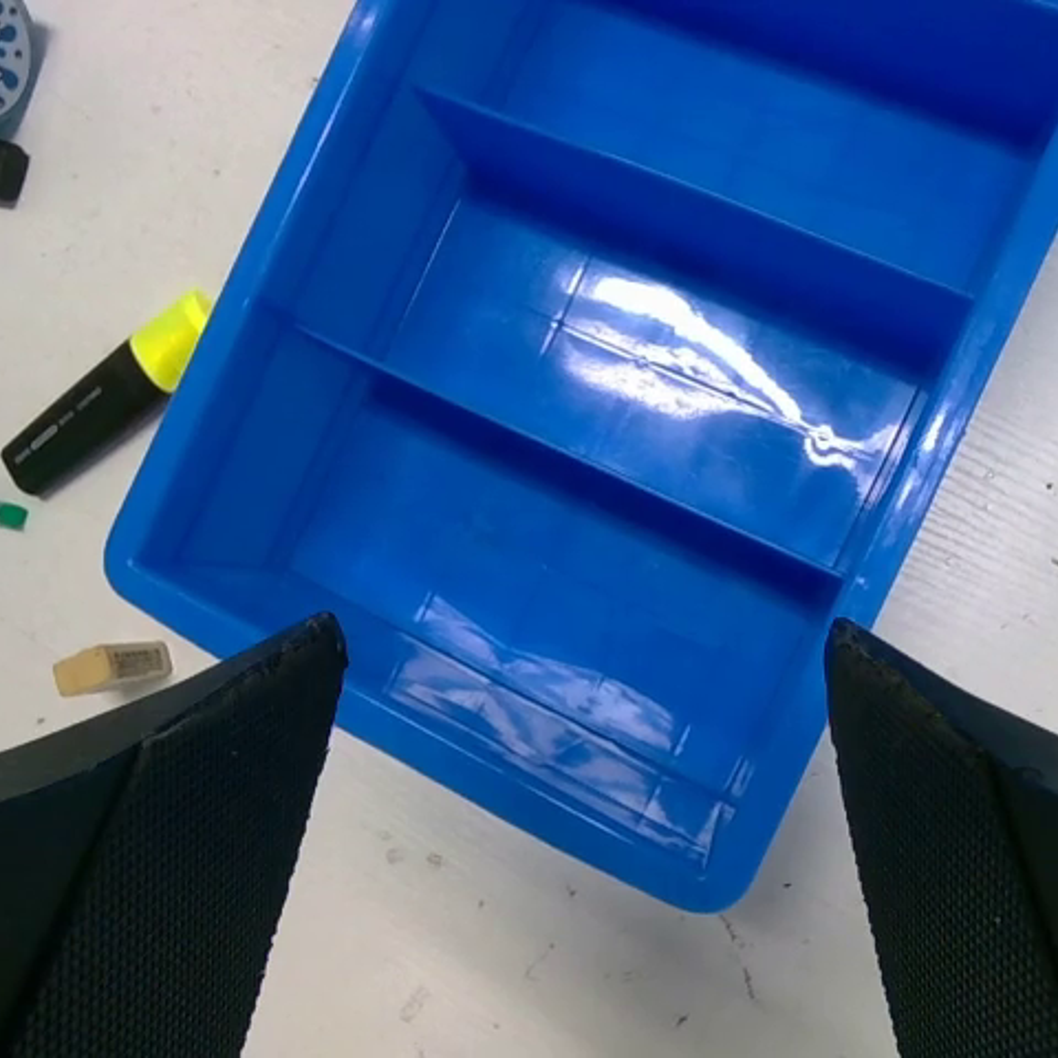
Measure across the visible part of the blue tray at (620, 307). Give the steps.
True size: about 20.1 cm
Edge pixels: (288, 157), (944, 465)
Apparent size = sqrt((944 - 288)^2 + (465 - 157)^2) = 725 px
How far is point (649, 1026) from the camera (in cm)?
29.0
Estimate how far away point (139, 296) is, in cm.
34.4
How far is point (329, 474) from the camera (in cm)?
31.8
